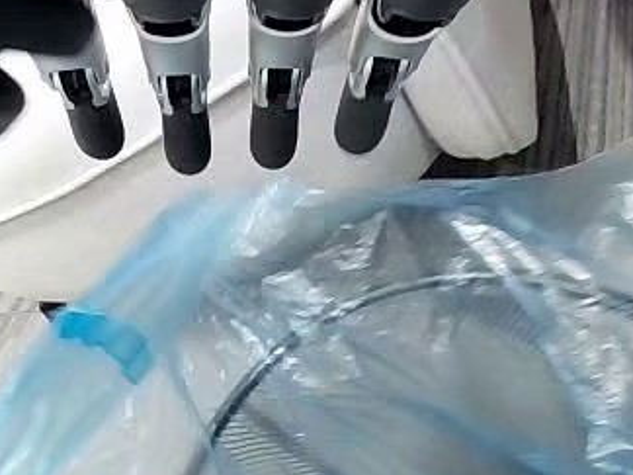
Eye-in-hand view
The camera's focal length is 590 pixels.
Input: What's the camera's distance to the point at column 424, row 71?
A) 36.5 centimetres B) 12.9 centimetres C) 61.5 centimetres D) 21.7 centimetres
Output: A
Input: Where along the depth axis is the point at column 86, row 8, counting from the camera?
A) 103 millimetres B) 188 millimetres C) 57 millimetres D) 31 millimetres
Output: C
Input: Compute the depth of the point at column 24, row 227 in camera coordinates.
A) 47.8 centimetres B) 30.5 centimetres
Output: A
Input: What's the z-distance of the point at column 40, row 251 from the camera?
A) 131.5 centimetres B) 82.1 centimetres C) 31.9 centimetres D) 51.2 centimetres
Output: D
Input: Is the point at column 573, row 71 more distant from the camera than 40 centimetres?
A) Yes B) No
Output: A
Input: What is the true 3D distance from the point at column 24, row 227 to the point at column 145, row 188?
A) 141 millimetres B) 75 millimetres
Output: A
